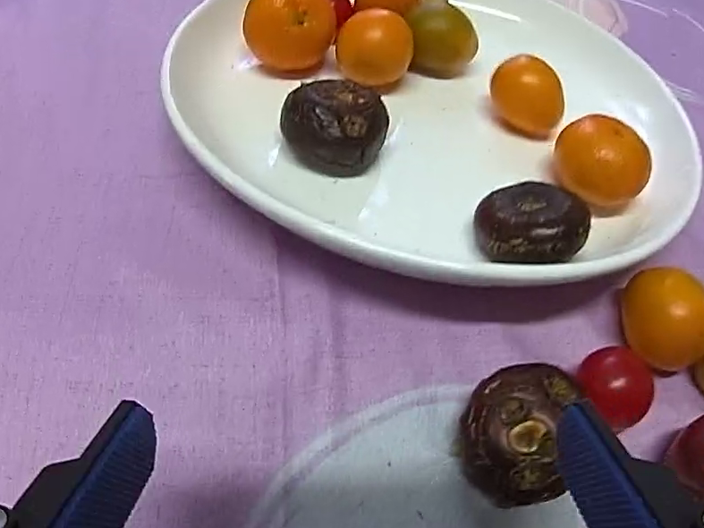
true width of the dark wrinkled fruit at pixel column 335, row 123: 4 centimeters.
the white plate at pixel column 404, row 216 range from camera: 21 centimeters.
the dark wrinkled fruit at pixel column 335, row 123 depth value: 20 centimeters.
